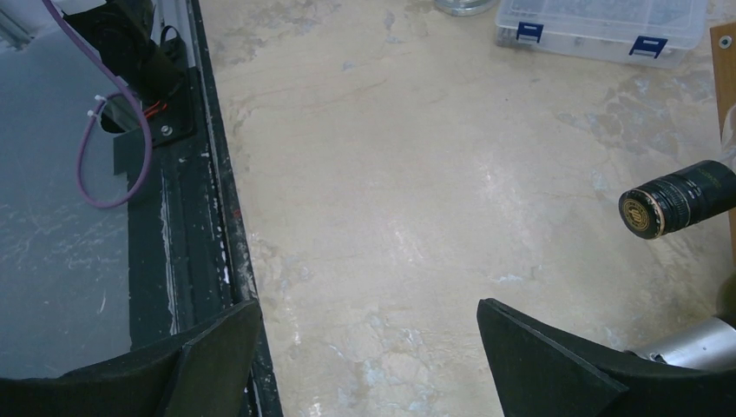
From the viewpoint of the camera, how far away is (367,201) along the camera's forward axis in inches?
15.98

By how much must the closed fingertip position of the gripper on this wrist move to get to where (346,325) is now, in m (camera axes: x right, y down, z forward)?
(-0.024, 0.070, 0.208)

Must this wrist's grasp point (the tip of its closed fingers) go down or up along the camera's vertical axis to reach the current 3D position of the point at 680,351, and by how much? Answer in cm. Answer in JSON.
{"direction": "down", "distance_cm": 4.5}

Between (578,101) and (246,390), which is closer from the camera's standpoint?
(246,390)

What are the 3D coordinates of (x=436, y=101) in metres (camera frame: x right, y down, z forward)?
(0.073, -0.132, 0.445)

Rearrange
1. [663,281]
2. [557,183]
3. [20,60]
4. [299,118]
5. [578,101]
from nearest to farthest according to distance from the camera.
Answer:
[663,281]
[557,183]
[578,101]
[299,118]
[20,60]

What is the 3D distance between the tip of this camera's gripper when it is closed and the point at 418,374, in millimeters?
211

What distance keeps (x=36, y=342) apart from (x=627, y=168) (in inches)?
25.12

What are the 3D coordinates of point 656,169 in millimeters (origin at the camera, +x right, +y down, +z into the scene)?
(273, -42, 361)

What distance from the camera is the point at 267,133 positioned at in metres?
0.473

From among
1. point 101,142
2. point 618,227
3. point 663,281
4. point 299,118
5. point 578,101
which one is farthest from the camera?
point 101,142

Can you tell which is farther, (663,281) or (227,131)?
(227,131)

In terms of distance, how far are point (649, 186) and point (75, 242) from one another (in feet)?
1.851

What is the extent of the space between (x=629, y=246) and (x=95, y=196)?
0.602 meters

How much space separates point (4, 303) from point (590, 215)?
25.31 inches

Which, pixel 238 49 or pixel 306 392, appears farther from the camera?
pixel 238 49

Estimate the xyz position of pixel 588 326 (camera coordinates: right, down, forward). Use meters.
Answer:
(0.181, 0.096, 0.316)

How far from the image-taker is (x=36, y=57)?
62.9cm

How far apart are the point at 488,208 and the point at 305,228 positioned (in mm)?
191

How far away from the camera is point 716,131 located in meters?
0.366

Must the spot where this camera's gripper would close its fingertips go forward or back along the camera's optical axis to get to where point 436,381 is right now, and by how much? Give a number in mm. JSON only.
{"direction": "forward", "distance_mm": 174}

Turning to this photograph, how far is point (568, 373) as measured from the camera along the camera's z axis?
3.12 inches

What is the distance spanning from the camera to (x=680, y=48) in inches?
14.77

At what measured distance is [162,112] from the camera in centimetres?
50.5

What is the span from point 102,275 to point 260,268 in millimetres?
188

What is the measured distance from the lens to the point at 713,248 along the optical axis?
32.3cm

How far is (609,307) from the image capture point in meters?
0.319
